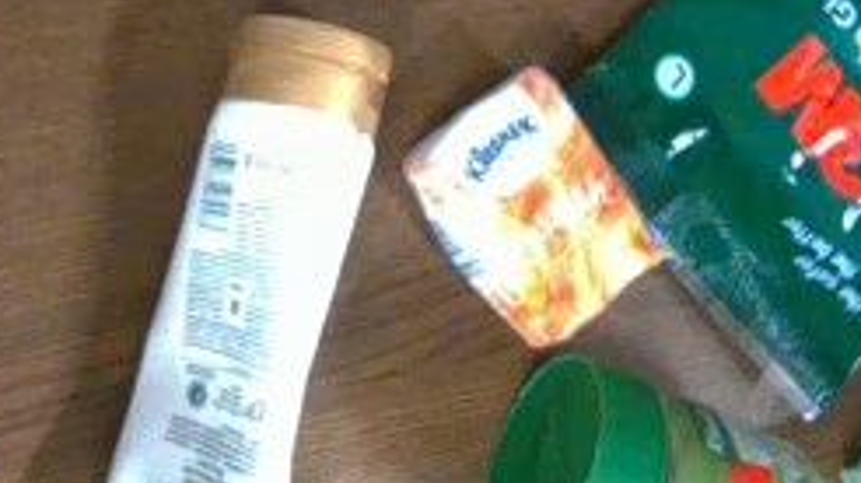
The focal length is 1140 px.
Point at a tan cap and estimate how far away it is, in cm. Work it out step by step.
Location: (306, 64)
Opposite edges: (232, 48), (384, 88)
Size in pixels = √((384 − 232)² + (88 − 48)²) = 157 px
Real size ≈ 4.6 cm
Distance from the camera = focal length × real size / size in pixels = 1140 × 4.6 / 157 = 33.4 cm
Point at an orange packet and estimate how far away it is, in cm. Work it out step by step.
Location: (523, 190)
Opposite edges: (464, 109), (598, 314)
Size in pixels = √((598 − 464)² + (314 − 109)²) = 245 px
Real size ≈ 7.6 cm
Distance from the camera = focal length × real size / size in pixels = 1140 × 7.6 / 245 = 35.4 cm
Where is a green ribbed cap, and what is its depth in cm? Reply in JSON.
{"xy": [575, 481], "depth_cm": 31.7}
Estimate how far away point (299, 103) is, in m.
0.32
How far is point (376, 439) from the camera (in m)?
0.36
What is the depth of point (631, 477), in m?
0.31
